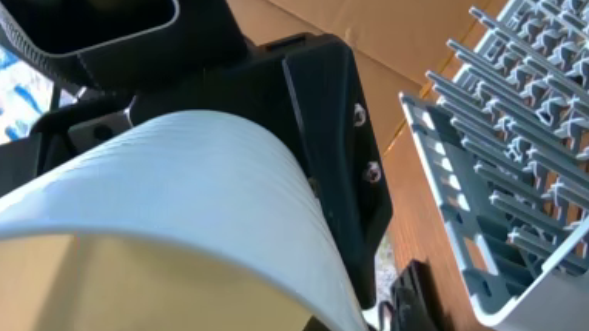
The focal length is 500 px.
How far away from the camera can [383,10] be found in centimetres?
83.5

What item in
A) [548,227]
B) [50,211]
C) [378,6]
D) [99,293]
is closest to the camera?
[50,211]

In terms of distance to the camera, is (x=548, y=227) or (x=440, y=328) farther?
(x=440, y=328)

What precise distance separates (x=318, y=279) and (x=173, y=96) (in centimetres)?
10.3

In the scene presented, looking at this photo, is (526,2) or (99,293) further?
(526,2)

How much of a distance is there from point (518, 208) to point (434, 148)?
185mm

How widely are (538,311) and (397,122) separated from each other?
25.07 inches

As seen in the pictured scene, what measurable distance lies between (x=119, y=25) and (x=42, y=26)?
2.0 centimetres

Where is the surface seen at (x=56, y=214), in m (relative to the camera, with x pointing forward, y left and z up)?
(0.069, 0.030, -0.006)

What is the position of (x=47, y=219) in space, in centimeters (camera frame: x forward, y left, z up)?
(6.8, 3.1, -0.7)

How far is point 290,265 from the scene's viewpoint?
7.1 cm

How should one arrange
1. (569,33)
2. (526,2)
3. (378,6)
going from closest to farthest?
(569,33) < (526,2) < (378,6)

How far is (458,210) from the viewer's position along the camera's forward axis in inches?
19.02

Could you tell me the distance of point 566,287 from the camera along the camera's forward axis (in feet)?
1.051

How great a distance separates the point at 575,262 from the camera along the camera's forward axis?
0.318m

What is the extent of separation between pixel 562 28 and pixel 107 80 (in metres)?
0.545

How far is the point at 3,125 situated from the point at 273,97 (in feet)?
3.840

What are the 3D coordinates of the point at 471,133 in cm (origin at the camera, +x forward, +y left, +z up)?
(55.9, -20.6, 3.8)

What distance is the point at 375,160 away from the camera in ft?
0.550

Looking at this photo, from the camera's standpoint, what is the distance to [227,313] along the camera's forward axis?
129 millimetres

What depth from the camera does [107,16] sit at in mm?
150

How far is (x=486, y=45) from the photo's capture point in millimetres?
663

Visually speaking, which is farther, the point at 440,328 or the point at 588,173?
the point at 440,328
